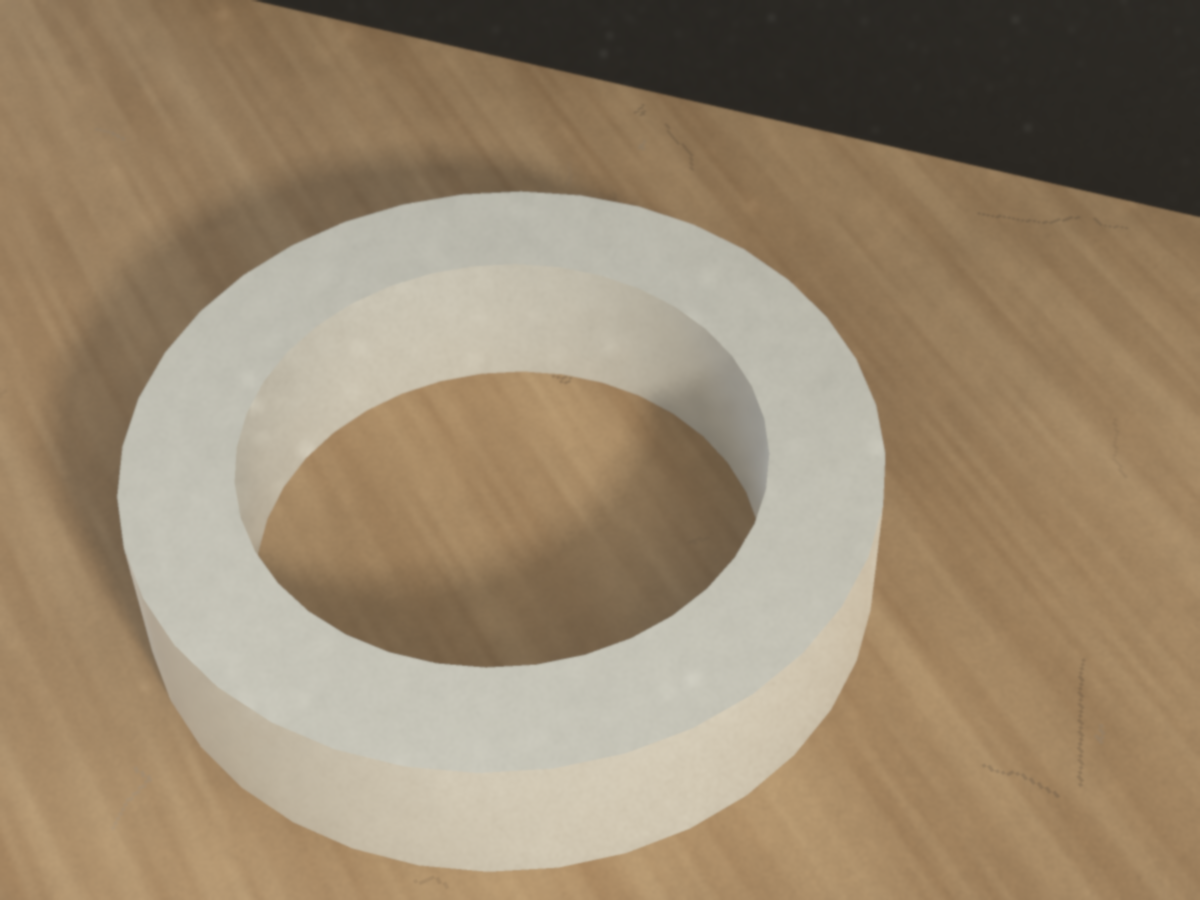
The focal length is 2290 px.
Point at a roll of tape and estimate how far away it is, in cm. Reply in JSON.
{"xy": [510, 730], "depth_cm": 29.4}
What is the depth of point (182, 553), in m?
0.315
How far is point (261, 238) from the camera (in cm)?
39.1
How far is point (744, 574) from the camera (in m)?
0.311
